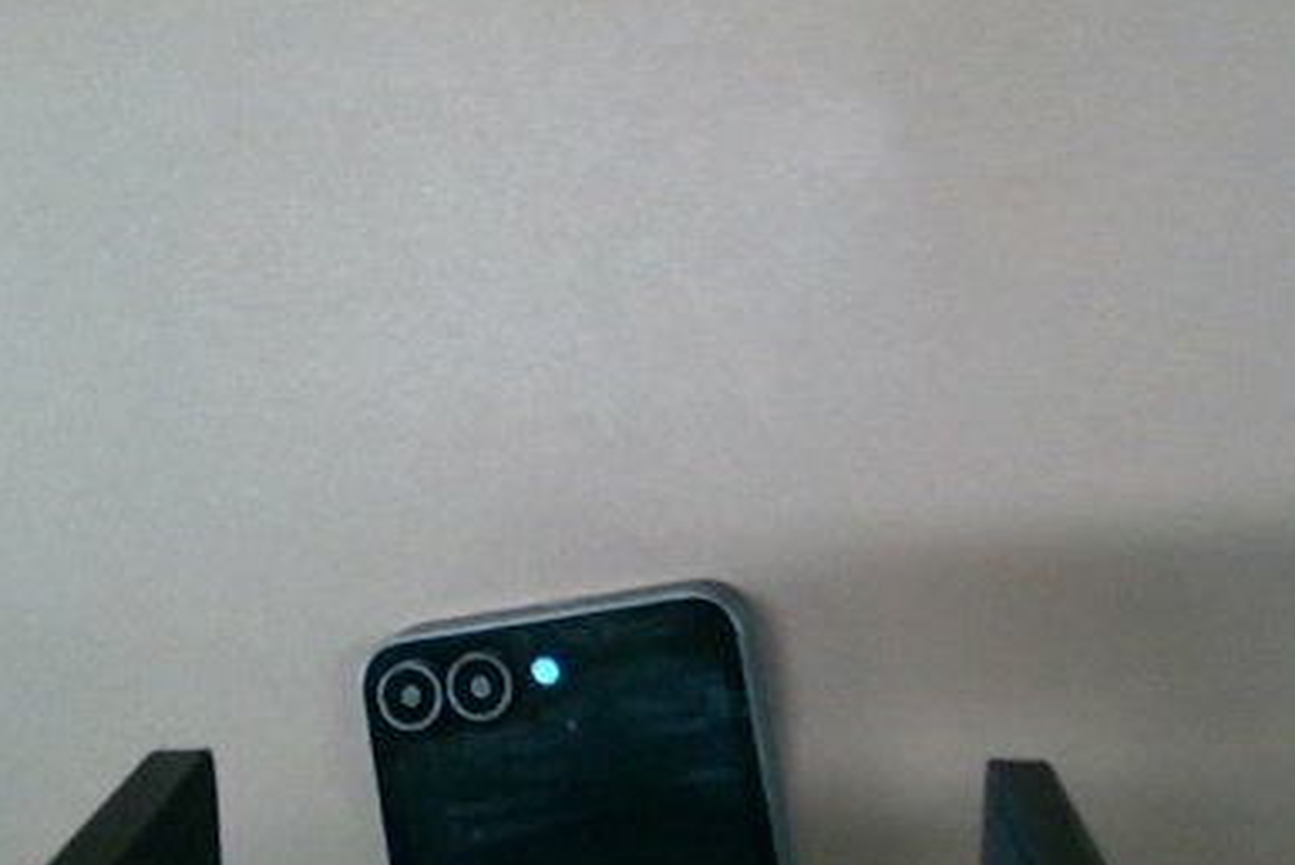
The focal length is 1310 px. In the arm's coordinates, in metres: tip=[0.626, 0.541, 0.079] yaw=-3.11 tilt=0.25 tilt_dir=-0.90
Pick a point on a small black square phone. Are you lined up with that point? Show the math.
Small black square phone: pixel (593, 836)
Going straight down, the gripper lands at: (695, 684)
Gap right in the picture: about -0.019 m
Gap up in the picture: about -0.026 m
Picture right, in the arm's axes = (cos(yaw), sin(yaw)) = (cos(-3.11), sin(-3.11)) = (-1.000, -0.032)
Picture up, in the arm's axes = (-sin(yaw), cos(yaw)) = (0.032, -1.000)
Move = gap right * picture right + gap up * picture up = -0.019 * (-1.000, -0.032) + (-0.026) * (0.032, -1.000) = (0.018, 0.027) m
Target = tip + move = (0.626, 0.541) + (0.018, 0.027) = (0.644, 0.568) m
Distance to move = sqrt(0.018^2 + 0.027^2) = 0.032 m
Lined up (within 0.02 m)? 0.032 >= 0.02, so no
